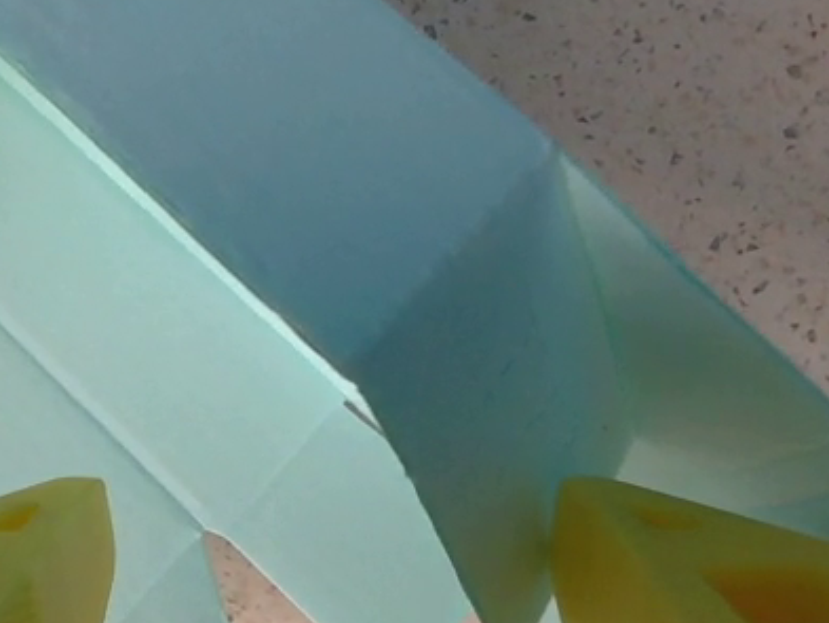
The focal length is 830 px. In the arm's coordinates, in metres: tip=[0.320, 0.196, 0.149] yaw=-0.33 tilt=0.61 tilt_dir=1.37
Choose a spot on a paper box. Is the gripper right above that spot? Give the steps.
Paper box: pixel (95, 186)
Spot straight below the gripper: (363, 434)
Offset right in the image ≈ -0.058 m
Offset up in the image ≈ 0.053 m
Image right, in the arm's axes = (cos(yaw), sin(yaw)) = (cos(-0.33), sin(-0.33)) = (0.946, -0.324)
Image up, in the arm's axes = (-sin(yaw), cos(yaw)) = (0.324, 0.946)
Move = offset right * image right + offset up * image up = -0.058 * (0.946, -0.324) + 0.053 * (0.324, 0.946) = (-0.038, 0.069) m
Goal = tip + move = (0.320, 0.196) + (-0.038, 0.069) = (0.282, 0.265) m
Distance to move = sqrt((-0.038)^2 + 0.069^2) = 0.079 m
Lined up (within 0.02 m)? 0.079 >= 0.02, so no
